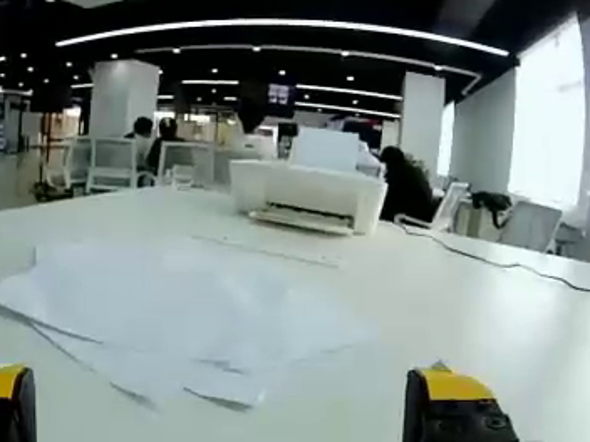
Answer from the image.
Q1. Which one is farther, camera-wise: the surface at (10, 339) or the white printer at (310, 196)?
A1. Comparing the white printer at (310, 196) and the surface at (10, 339), the more distant object is the white printer at (310, 196).

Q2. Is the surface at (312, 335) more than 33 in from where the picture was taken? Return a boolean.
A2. false

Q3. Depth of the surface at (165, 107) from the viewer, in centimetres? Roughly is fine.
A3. Relative to the camera, the surface at (165, 107) sits at a depth of 532 cm.

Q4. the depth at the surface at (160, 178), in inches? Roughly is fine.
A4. In camera coordinates, the surface at (160, 178) has a depth of 111 in.

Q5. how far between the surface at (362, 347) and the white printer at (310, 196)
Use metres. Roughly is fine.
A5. The actual distance between the surface at (362, 347) and the white printer at (310, 196) is close to 0.62 m.

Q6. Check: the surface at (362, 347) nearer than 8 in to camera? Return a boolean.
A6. false

